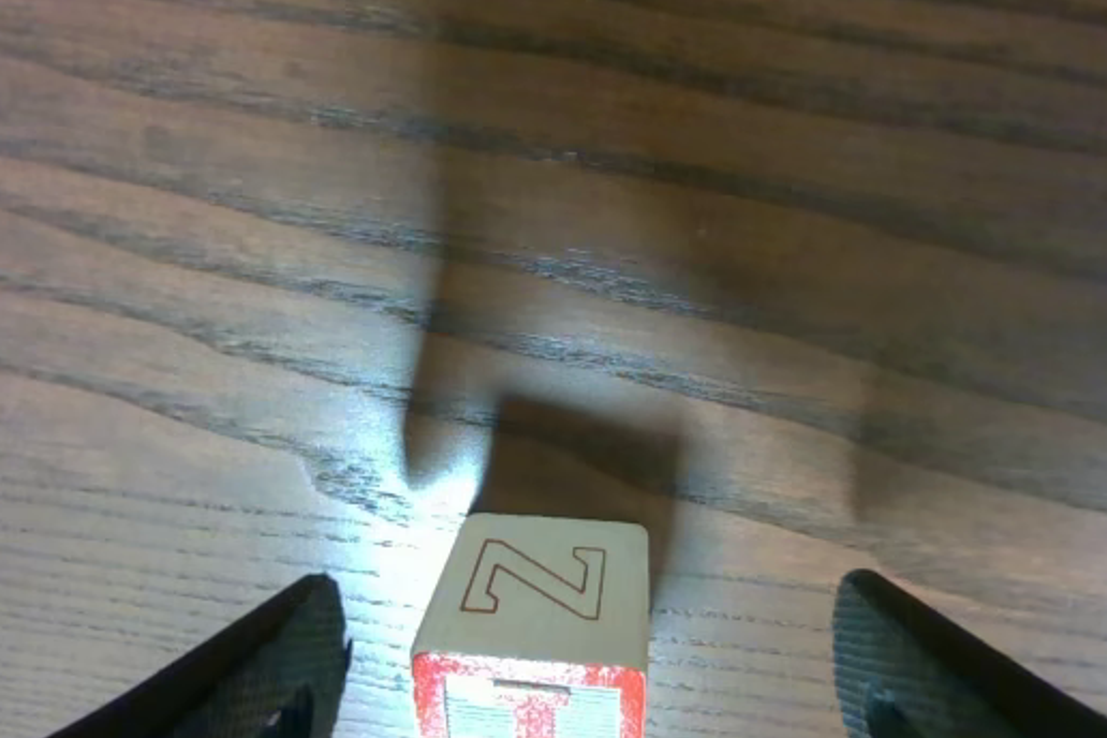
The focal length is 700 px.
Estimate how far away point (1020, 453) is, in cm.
10.1
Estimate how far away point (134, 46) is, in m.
0.090
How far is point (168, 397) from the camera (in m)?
0.111
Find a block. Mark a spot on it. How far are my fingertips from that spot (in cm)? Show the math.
Where the fingertips would meet: pixel (577, 628), depth ≈ 9.5 cm
Block: pixel (530, 642), depth ≈ 8.7 cm
Forward = object depth − fingertip depth = 8.7 − 9.5 = -0.8 cm
Right of the fingertips ≈ -0.6 cm
Down from the fingertips ≈ -0.1 cm
Total distance = √(forward² + right² + down²) = √((-0.8)² + (-0.6)² + (-0.1)²) = 1.0 cm
